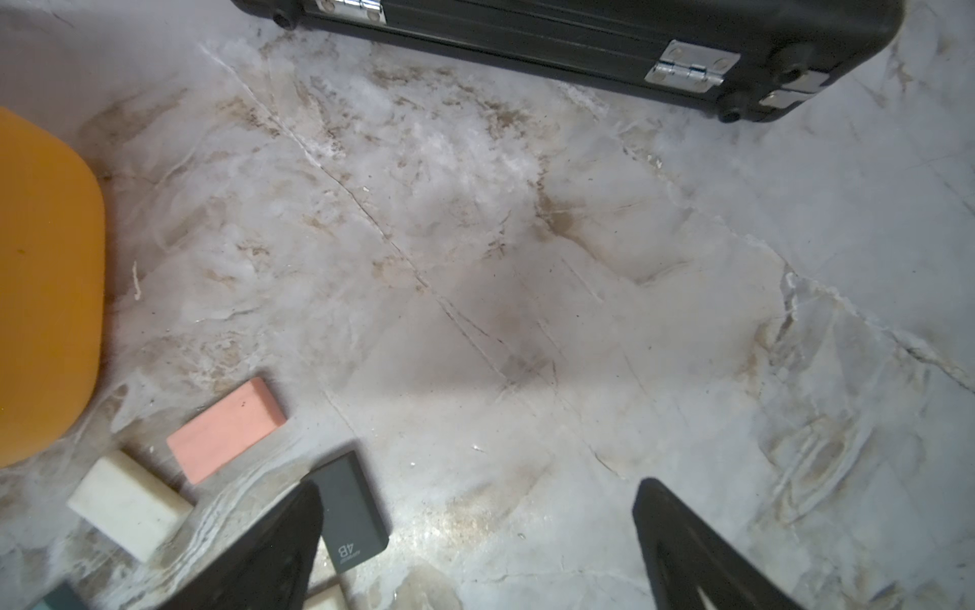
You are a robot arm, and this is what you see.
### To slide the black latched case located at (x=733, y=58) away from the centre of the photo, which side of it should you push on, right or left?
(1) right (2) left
(2) left

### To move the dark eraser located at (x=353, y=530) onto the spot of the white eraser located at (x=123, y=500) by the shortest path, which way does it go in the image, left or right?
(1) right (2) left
(2) left

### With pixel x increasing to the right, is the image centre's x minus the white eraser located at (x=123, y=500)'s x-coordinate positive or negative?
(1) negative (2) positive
(2) positive

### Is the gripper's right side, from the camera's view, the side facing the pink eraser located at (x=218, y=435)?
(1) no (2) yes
(1) no

